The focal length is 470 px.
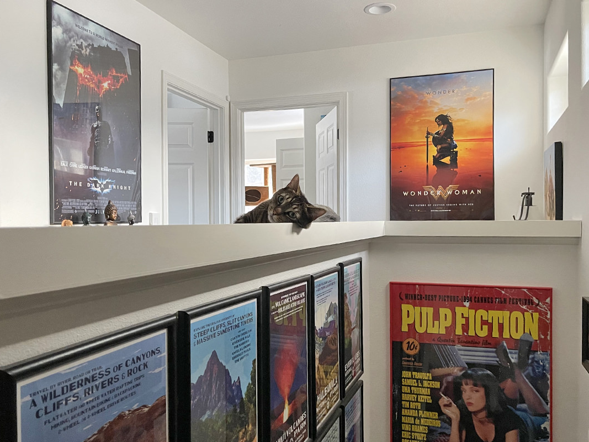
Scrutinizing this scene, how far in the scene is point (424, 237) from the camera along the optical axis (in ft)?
7.60

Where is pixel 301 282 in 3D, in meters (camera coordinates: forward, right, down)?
(1.55, 0.02, 0.20)

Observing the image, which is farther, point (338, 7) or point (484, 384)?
point (338, 7)

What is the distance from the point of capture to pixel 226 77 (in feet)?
13.7

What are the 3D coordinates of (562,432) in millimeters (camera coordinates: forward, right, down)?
(2159, 1209, 954)

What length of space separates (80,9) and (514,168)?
3.03 metres

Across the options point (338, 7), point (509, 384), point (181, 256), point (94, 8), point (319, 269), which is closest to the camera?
point (181, 256)

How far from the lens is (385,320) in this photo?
2.39 m

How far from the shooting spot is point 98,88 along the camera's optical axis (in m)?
2.61

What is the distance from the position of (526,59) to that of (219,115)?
2435 mm

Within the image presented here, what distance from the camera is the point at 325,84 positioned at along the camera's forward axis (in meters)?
3.95

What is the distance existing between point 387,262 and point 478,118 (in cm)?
178

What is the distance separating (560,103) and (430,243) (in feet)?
5.13

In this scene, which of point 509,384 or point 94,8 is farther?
point 94,8

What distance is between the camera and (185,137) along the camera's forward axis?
4144 millimetres

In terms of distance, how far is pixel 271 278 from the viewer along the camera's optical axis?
4.58 feet

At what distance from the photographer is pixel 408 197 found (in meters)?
3.71

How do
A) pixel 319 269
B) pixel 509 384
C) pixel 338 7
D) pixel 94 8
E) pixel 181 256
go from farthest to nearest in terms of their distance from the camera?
pixel 338 7 > pixel 94 8 > pixel 509 384 > pixel 319 269 > pixel 181 256

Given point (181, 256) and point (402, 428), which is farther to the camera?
point (402, 428)

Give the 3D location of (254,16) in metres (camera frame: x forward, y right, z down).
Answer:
(3.27, -0.28, -1.41)

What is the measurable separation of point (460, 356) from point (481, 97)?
2.14 meters

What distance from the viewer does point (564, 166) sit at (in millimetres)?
2464

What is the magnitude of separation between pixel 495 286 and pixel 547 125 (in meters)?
1.64
